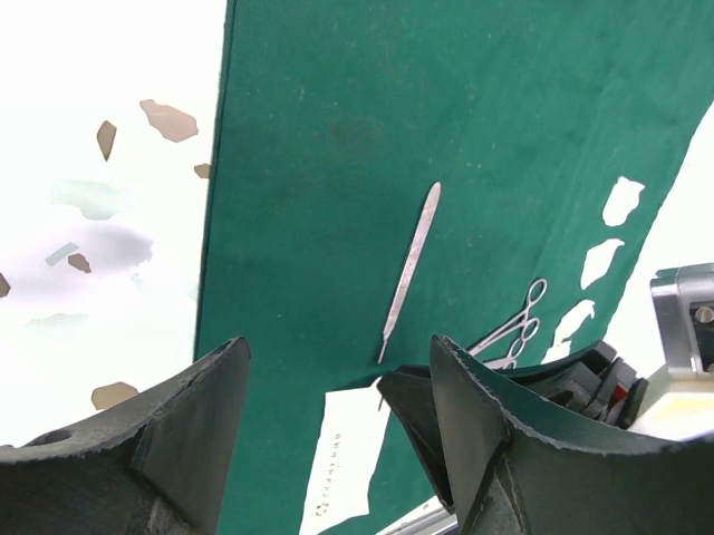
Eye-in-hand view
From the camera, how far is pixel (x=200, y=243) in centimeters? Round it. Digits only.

18

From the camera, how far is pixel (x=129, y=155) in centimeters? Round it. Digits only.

15

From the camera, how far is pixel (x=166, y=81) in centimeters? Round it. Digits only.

15

